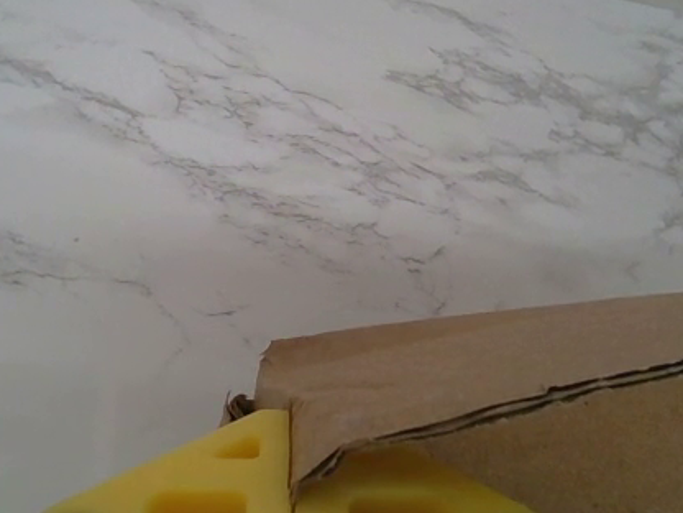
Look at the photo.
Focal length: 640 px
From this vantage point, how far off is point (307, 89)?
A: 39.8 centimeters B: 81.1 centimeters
A

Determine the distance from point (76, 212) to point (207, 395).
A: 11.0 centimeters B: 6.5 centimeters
A

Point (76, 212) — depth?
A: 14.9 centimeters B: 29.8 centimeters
B

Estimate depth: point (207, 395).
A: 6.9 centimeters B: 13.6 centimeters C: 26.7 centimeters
C

